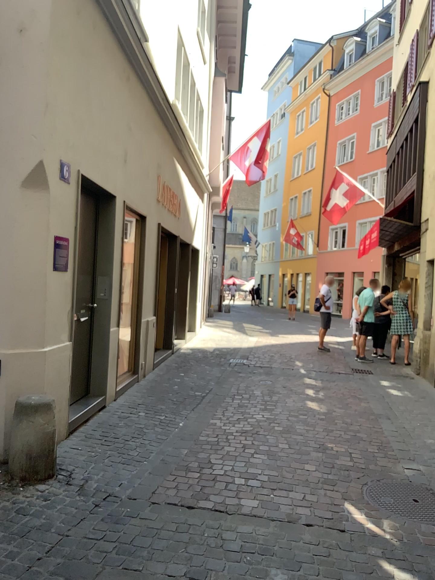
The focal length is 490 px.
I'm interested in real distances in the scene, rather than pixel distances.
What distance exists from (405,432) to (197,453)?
7.54ft

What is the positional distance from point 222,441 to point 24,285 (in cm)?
218

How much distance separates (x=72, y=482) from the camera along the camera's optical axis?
3.36 metres

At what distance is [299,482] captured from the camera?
359 cm

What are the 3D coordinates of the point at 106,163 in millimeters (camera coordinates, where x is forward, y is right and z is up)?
(4910, -1131, 1265)

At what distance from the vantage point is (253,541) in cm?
273

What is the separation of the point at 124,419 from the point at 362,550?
9.22 ft

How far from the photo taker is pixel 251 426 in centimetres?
494

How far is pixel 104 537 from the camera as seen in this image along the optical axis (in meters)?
2.70

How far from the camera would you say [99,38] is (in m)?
4.61

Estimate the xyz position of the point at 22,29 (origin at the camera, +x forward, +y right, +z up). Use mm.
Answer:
(3566, -1437, 1899)

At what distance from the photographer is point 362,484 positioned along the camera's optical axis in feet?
11.9

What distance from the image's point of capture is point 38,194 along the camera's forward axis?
3697mm

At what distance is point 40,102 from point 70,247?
116 centimetres

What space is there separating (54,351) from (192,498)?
1619mm

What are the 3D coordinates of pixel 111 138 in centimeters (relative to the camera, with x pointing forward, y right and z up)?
(499, -110, 154)

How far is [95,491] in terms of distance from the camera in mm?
3242

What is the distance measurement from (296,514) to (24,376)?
2180 millimetres
